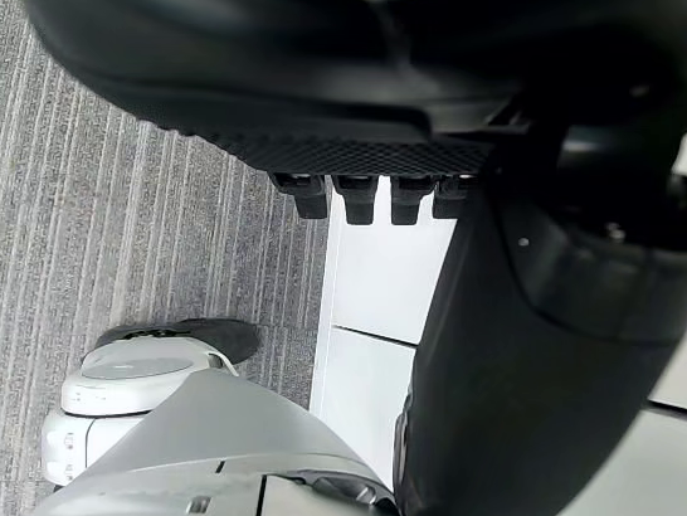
Given the point at 54,74 and the point at 672,502, return the one closer to the camera. Return JSON.
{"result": "point at 672,502"}
As seen in the photo, which lies farther from the camera: the point at 160,176 or the point at 117,101? Return JSON.
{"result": "point at 160,176"}
By what amount is the point at 11,300 deeper than the point at 144,14 (centimeters)? Return JSON.
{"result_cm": 49.1}
What's the depth to the point at 539,492 (centimeters)? Return JSON.
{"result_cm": 6.2}
How far from the point at 117,101 is the point at 54,74 (centimeters)? Return JSON.
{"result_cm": 65.8}
